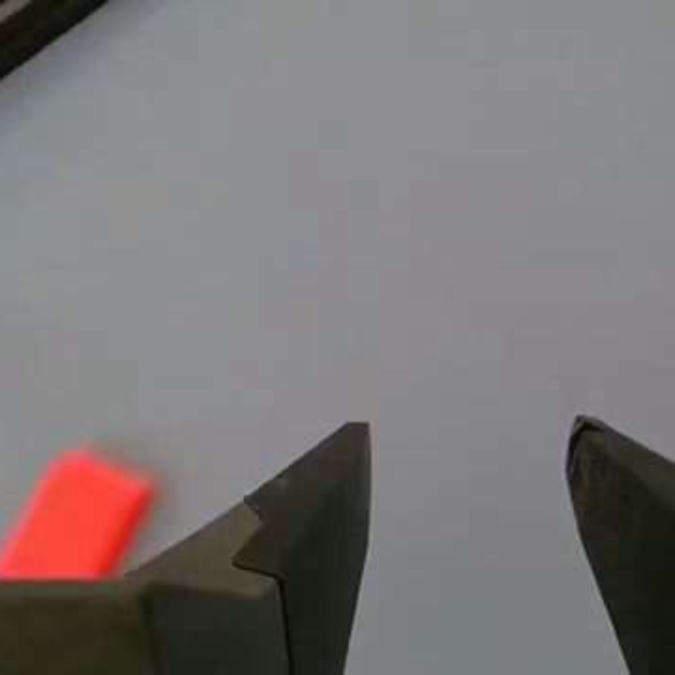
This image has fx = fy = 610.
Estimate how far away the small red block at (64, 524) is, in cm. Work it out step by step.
True span ≈ 3.1 cm
Opposite edges: (26, 504), (119, 554)
Apparent span = √((119 − 26)² + (554 − 504)²) = 106 px
Distance = focal length × true span / apparent span = 610 × 3.1 / 106 = 17.8 cm
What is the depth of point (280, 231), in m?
0.23
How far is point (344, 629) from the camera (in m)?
0.08
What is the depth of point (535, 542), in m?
0.20
